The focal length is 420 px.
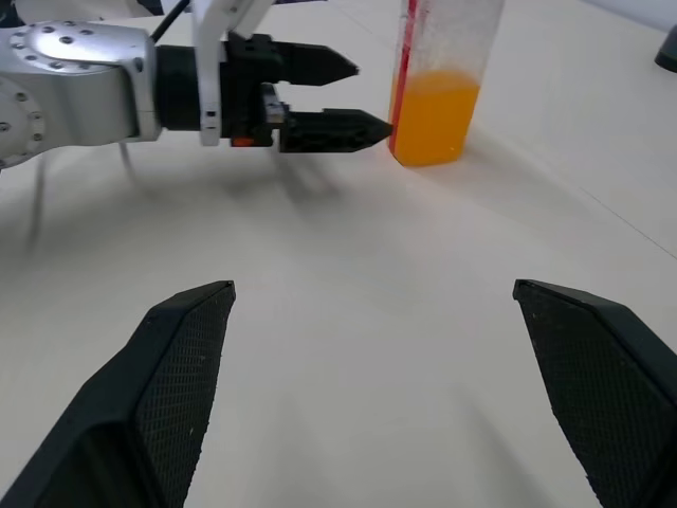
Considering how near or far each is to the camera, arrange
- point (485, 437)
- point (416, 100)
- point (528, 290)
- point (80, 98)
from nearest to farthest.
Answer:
point (528, 290) < point (485, 437) < point (80, 98) < point (416, 100)

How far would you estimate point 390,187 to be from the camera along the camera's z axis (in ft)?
0.970

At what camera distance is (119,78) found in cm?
22.2

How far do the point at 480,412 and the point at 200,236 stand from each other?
0.594 ft

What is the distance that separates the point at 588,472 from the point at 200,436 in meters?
0.071

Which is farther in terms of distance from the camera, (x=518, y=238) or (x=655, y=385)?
(x=518, y=238)

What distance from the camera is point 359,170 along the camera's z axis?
30.9 cm

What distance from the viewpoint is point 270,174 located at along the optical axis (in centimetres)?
30.2

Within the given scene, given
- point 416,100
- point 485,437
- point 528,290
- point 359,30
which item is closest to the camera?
point 528,290

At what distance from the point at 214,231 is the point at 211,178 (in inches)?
2.22

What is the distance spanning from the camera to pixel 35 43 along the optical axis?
0.214 meters

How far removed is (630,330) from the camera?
7.0 cm

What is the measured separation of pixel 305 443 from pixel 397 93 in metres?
0.228

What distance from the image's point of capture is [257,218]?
26.8cm

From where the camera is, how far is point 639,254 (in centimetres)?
25.6

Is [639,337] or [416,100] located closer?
[639,337]

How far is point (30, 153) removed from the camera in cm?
22.6

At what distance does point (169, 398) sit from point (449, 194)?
0.260 metres

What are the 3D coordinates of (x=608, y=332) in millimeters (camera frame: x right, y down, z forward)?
(47, 13, 70)

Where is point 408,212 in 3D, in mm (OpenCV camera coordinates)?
(52, -30, 277)

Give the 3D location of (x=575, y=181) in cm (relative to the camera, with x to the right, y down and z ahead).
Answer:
(18.4, -5.6, 30.9)

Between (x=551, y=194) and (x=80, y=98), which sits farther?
(x=551, y=194)

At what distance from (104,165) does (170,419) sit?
0.292 metres
